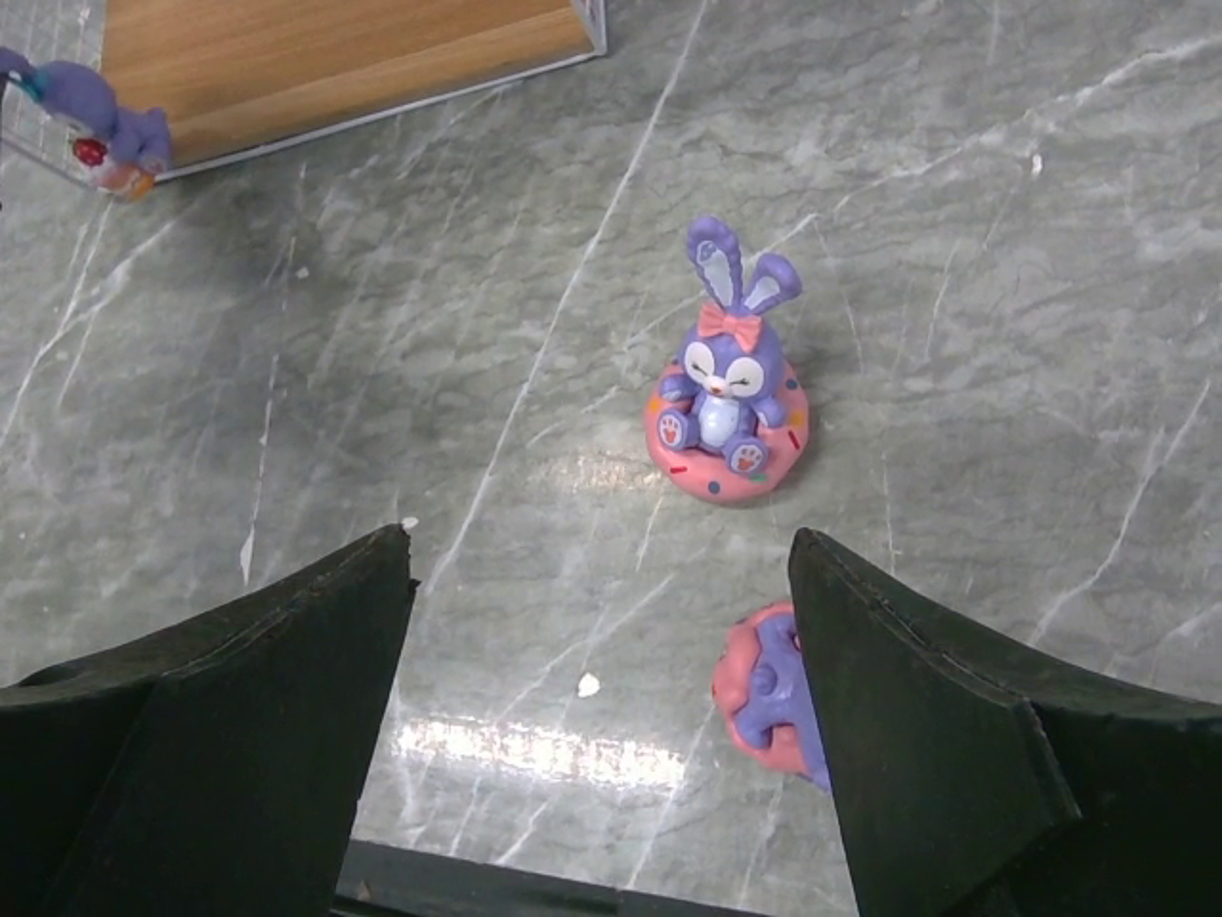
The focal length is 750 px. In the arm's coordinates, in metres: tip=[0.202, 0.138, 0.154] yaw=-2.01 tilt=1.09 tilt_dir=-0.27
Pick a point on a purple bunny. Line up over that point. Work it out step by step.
Purple bunny: at (73, 94)
Going straight down, the gripper lands at: (733, 571)
Error right in the image ≈ -0.277 m
Error up in the image ≈ 0.208 m
Image right, in the arm's axes = (cos(yaw), sin(yaw)) = (cos(-2.01), sin(-2.01)) = (-0.425, -0.905)
Image up, in the arm's axes = (-sin(yaw), cos(yaw)) = (0.905, -0.425)
Move = error right · image right + error up · image up = -0.277 · (-0.425, -0.905) + 0.208 · (0.905, -0.425) = (0.306, 0.162) m
Target = tip + move = (0.202, 0.138) + (0.306, 0.162) = (0.508, 0.300) m
Length of the move = √(0.306² + 0.162²) = 0.346 m
Lined up before moving (within 0.02 m)? 0.346 ≥ 0.02, so no
